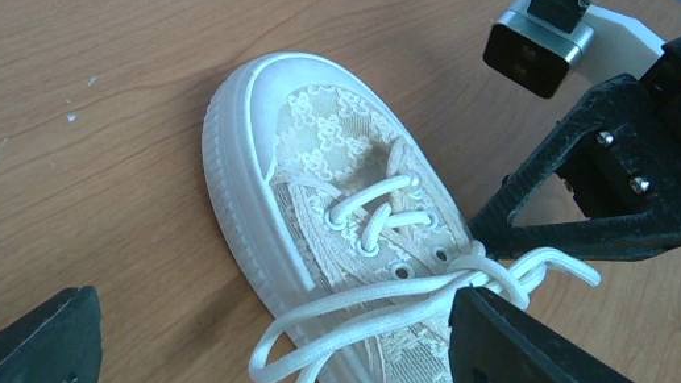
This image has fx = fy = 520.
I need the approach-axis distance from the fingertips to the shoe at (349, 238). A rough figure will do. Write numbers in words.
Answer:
Nine centimetres.
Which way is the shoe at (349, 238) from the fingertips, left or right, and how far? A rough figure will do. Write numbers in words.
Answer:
Right three centimetres.
